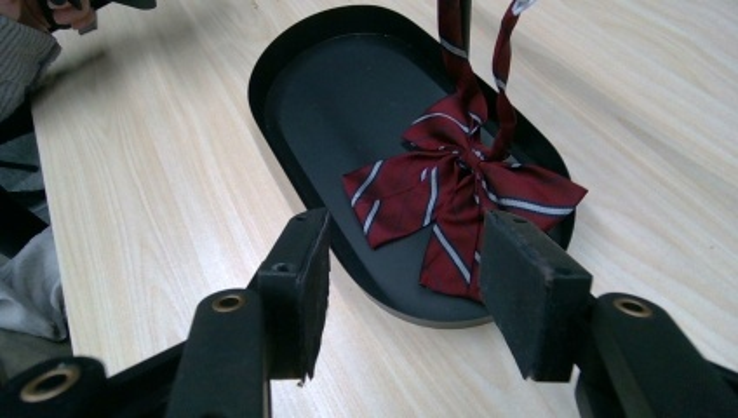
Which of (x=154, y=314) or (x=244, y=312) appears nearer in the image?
(x=244, y=312)

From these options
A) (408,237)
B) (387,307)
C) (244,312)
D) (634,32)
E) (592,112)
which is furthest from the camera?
(634,32)

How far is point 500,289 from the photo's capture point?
9.0cm

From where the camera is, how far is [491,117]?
0.280 metres

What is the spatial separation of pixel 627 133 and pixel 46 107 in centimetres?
54.9

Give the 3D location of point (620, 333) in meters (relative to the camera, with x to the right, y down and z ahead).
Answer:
(0.041, 0.020, 0.060)

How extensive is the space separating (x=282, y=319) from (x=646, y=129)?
300 millimetres

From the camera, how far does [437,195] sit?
263 mm

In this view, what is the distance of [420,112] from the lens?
0.303 metres

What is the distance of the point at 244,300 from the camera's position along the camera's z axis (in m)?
0.069

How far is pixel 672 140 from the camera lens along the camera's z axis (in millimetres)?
260

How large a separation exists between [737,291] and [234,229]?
0.323m

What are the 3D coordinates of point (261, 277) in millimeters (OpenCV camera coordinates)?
(-20, 13, 72)

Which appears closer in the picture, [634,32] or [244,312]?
[244,312]

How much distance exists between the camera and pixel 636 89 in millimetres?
283

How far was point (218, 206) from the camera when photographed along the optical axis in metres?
0.303

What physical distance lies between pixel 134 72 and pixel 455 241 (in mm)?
382
